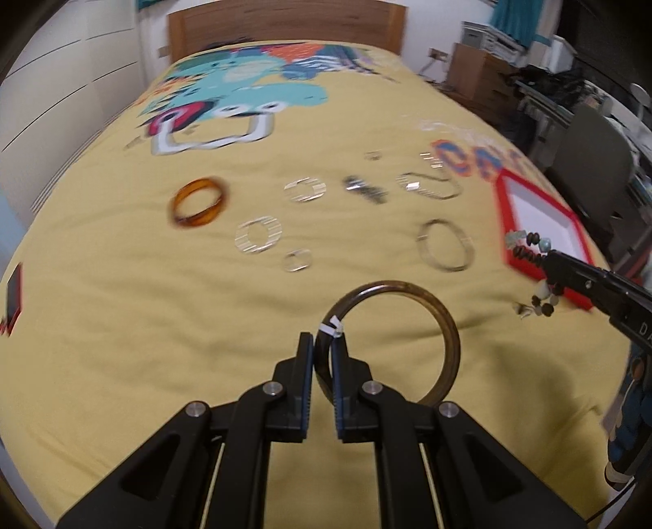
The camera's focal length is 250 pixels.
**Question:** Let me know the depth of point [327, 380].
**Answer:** I'd estimate 10.8 cm.

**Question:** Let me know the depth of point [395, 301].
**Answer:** I'd estimate 21.4 cm.

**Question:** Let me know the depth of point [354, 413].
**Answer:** I'd estimate 6.9 cm.

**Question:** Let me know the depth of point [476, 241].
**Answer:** I'd estimate 26.3 cm.

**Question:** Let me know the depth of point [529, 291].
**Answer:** I'd estimate 23.1 cm.

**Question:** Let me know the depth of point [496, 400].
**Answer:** I'd estimate 16.0 cm.

